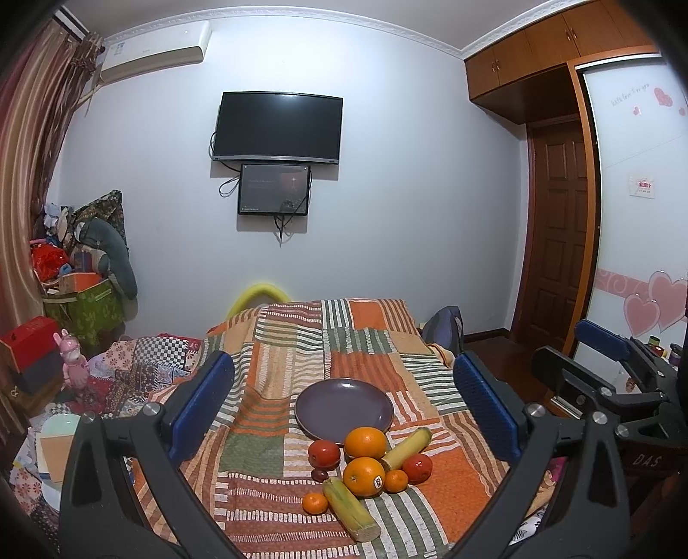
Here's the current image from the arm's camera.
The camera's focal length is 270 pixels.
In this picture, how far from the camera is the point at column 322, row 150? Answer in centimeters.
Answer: Estimated at 138.2 centimeters.
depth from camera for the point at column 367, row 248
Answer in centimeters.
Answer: Close to 165.7 centimeters.
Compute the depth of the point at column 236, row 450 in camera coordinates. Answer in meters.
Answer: Approximately 0.349 meters.
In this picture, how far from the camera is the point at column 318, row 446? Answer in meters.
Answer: The camera is 0.350 meters from the point at column 318, row 446.
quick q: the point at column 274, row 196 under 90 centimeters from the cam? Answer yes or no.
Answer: No.
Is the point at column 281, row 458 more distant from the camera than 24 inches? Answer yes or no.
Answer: No.
